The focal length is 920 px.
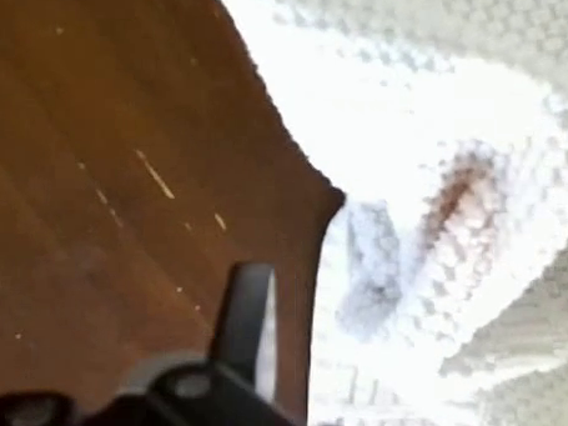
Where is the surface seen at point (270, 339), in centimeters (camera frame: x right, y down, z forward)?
(-0.2, 2.1, 15.0)

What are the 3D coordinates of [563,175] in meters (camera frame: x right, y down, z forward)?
(0.050, -0.007, 0.160)

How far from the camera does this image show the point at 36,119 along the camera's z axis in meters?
0.245

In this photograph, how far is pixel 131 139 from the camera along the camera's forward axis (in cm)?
24.6

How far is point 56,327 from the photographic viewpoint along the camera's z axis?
267 millimetres

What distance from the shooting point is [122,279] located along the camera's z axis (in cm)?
26.1

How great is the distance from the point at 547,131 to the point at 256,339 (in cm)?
6.6

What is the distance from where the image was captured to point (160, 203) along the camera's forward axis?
0.829ft

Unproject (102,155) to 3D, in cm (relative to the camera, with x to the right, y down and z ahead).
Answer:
(-4.8, -1.5, 24.8)

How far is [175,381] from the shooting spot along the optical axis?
4.61 inches

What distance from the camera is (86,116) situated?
0.244m

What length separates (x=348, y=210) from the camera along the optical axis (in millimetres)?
248

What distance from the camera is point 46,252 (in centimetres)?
25.8
